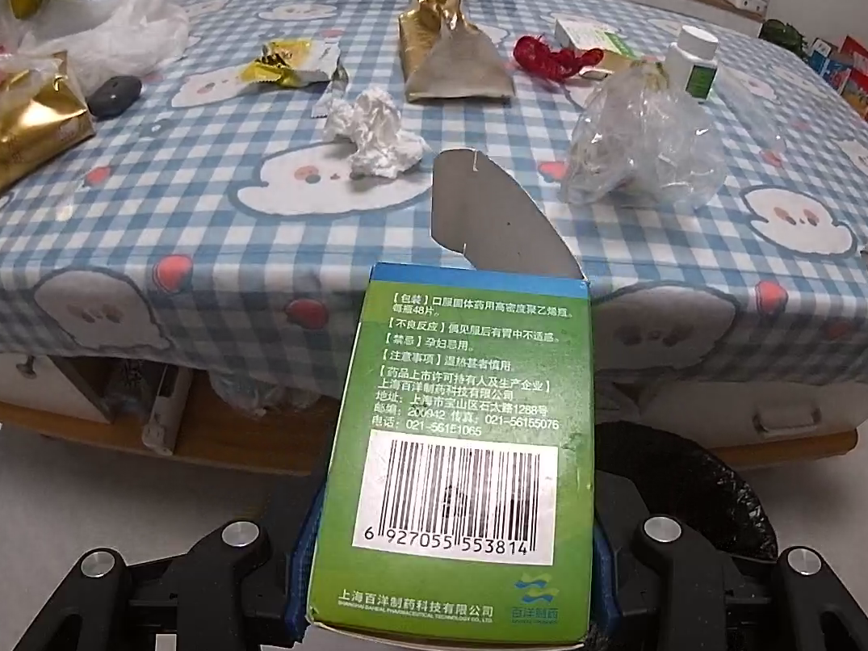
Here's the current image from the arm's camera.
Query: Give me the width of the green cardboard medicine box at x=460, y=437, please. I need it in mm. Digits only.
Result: 45
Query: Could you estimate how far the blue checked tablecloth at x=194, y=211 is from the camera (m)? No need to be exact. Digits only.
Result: 0.26
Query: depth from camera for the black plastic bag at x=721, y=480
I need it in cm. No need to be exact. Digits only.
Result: 39
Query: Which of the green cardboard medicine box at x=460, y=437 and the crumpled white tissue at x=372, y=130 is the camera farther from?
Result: crumpled white tissue
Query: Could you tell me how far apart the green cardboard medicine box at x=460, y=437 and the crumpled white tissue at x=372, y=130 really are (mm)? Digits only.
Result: 240
